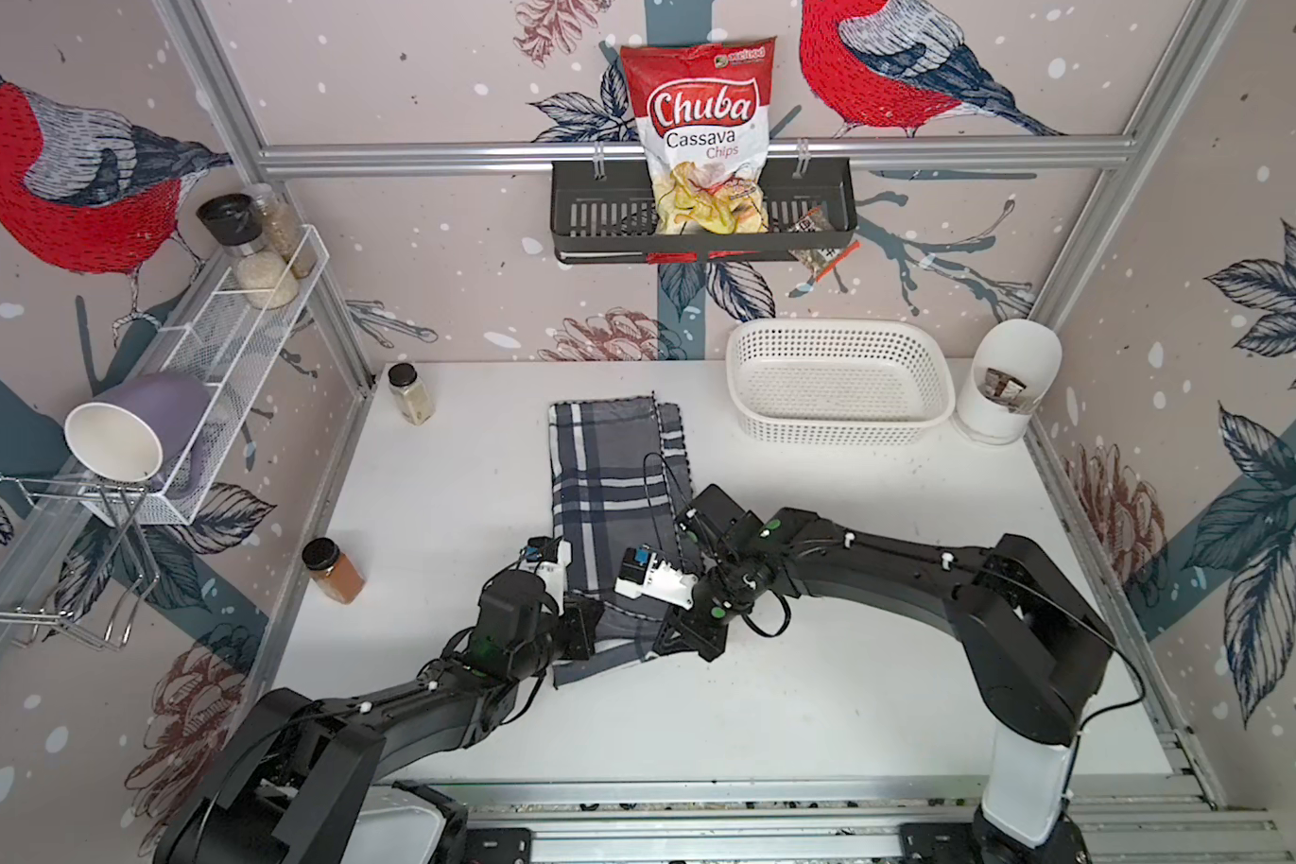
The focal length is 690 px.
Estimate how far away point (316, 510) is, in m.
1.122
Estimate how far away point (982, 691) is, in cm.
51.5
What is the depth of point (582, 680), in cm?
85.6
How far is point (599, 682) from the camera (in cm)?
85.9
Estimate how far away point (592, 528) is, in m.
1.017
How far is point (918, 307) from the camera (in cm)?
120.9
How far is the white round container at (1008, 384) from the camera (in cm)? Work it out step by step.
Edges: (993, 447), (1024, 322)
Actual size ≈ 20.4 cm
Apparent size = √((1024 - 993)² + (447 - 322)²) = 129 px
Depth = focal length × actual size / apparent size = 690 × 20.4 / 129 = 109.1 cm
